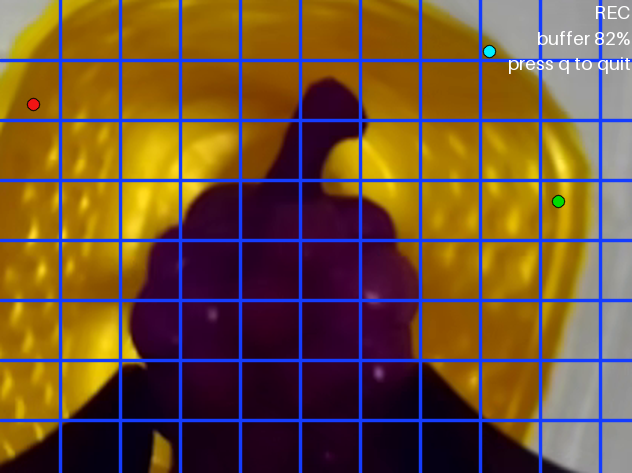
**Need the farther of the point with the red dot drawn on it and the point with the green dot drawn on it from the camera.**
point with the green dot drawn on it

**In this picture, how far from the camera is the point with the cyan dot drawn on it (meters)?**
0.161

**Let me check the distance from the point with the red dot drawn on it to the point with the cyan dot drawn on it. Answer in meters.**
0.132

